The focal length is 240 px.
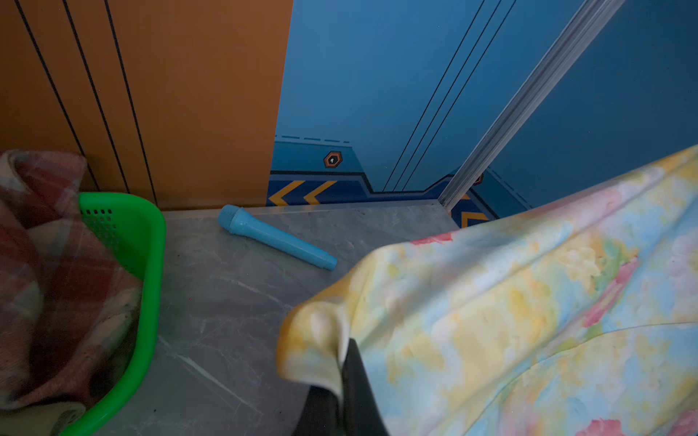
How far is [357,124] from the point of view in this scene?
0.502 metres

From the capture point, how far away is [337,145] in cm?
52.2

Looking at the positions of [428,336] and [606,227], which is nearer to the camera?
[428,336]

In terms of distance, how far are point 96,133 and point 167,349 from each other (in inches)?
11.88

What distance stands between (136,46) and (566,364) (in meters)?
0.519

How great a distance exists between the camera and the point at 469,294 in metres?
0.125

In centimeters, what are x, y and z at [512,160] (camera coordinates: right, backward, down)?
(46.3, -65.6, -13.5)

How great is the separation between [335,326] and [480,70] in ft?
2.022

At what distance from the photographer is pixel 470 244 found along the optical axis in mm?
139

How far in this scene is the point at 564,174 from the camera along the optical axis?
0.561 metres

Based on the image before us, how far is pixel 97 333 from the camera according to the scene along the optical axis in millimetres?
232

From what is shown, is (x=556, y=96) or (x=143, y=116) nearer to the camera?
(x=143, y=116)

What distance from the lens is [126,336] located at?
0.268 meters

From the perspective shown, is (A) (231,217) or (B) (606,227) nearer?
(B) (606,227)

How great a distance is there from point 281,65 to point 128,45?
0.612 feet

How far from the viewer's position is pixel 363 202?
696 millimetres

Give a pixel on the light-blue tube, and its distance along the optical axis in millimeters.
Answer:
[275,238], 455 millimeters

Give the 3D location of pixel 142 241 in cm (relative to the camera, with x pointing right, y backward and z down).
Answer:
(-28.6, -35.3, 3.7)
